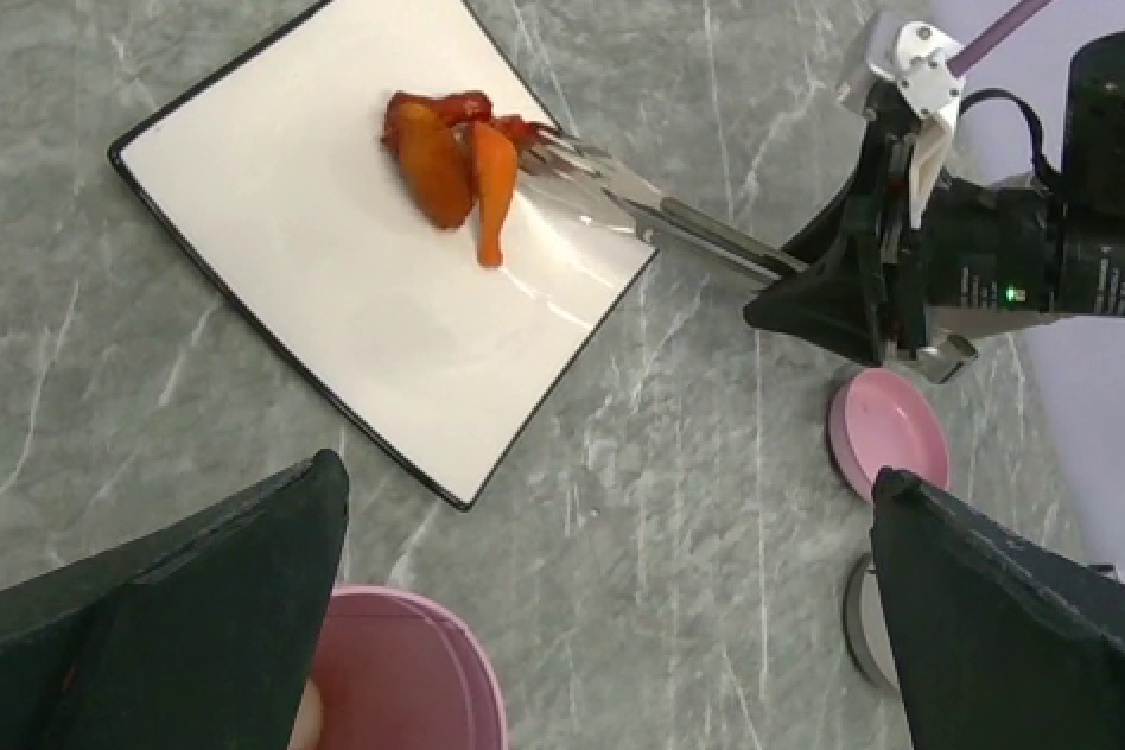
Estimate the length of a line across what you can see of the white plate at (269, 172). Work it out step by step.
True span: about 21.5 cm
Opposite edges: (263, 43), (532, 411)
Span in the image = sqrt((532 - 263)^2 + (411 - 43)^2) = 456 px
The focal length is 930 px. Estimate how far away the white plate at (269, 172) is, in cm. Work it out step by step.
Distance = focal length * true span / span in the image = 930 * 21.5 / 456 = 43.8 cm
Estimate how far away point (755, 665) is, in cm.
58.5
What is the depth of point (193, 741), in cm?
10.1
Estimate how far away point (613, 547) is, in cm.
52.6
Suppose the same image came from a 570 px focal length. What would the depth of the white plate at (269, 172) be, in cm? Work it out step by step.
Distance = focal length * true span / span in the image = 570 * 21.5 / 456 = 26.9 cm
